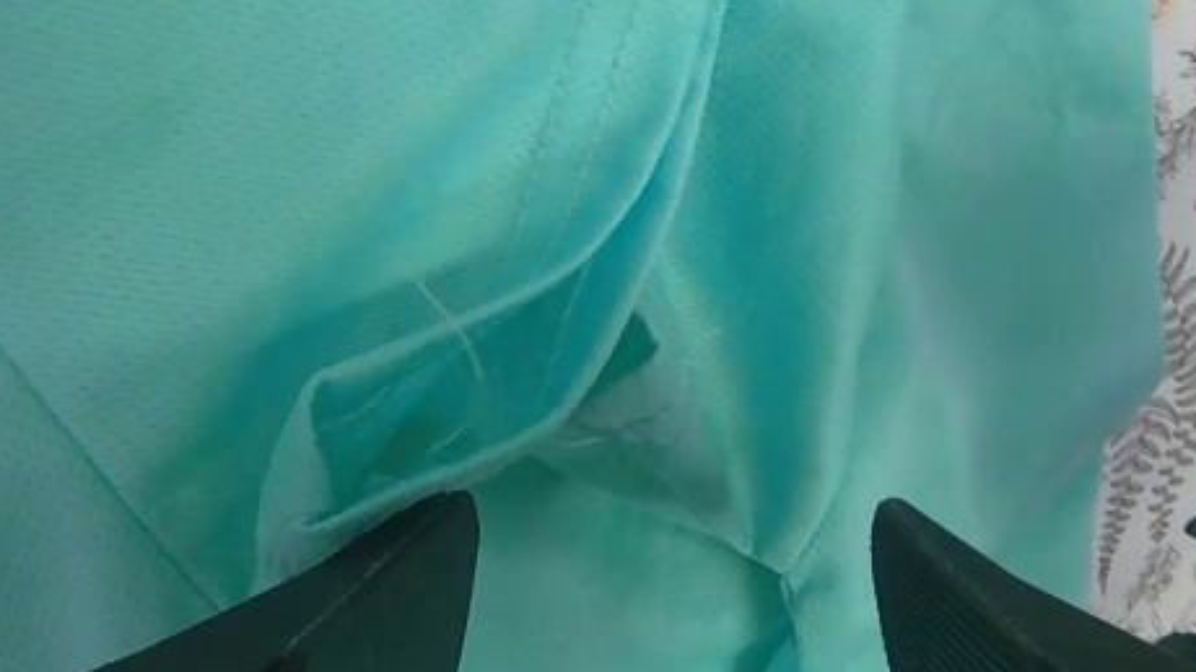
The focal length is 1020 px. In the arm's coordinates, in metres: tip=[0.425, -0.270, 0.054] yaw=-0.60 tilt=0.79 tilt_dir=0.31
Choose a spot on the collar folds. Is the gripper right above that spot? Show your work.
Collar folds: at (540, 413)
Where the gripper would land: (609, 482)
Error right in the picture ≈ -0.014 m
Error up in the picture ≈ 0.016 m
Picture right, in the arm's axes = (cos(yaw), sin(yaw)) = (cos(-0.60), sin(-0.60)) = (0.825, -0.565)
Picture up, in the arm's axes = (-sin(yaw), cos(yaw)) = (0.565, 0.825)
Move = error right · picture right + error up · picture up = -0.014 · (0.825, -0.565) + 0.016 · (0.565, 0.825) = (-0.003, 0.021) m
Target = tip + move = (0.425, -0.270) + (-0.003, 0.021) = (0.422, -0.249) m
Distance to move = √((-0.003)² + 0.021²) = 0.021 m
Lined up (within 0.02 m)? 0.021 ≥ 0.02, so no
